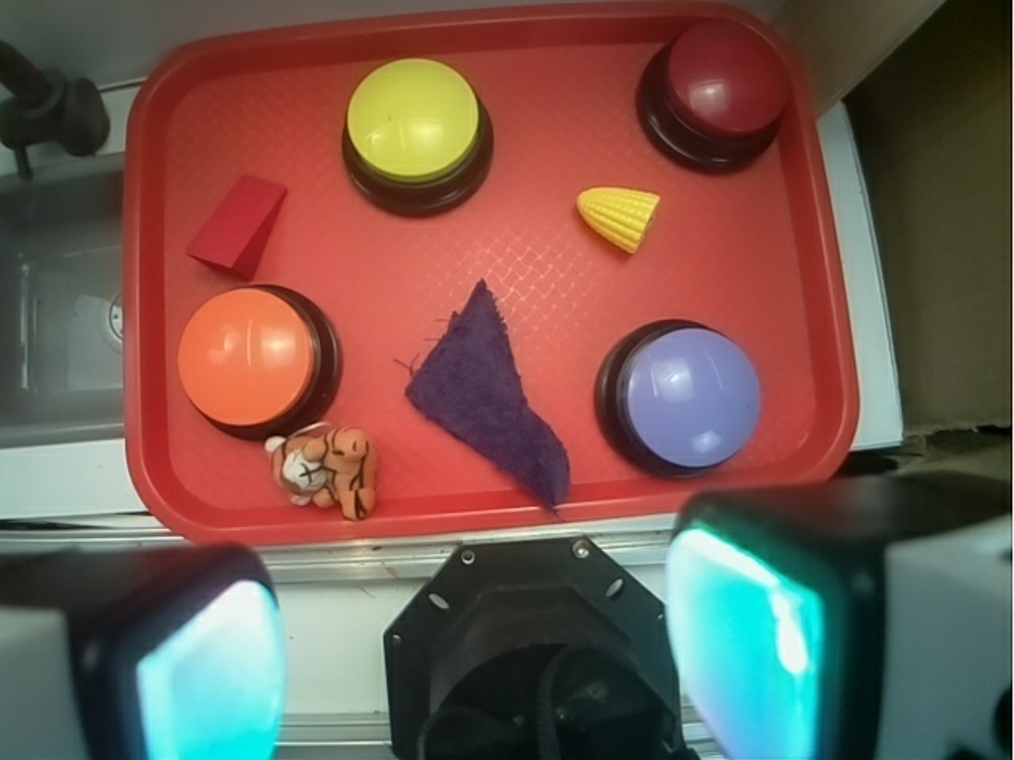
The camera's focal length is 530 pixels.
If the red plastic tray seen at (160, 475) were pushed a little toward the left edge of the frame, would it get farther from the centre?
yes

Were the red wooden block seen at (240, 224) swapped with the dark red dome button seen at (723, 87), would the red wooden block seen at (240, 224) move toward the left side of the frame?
no

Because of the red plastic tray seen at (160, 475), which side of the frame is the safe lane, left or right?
right

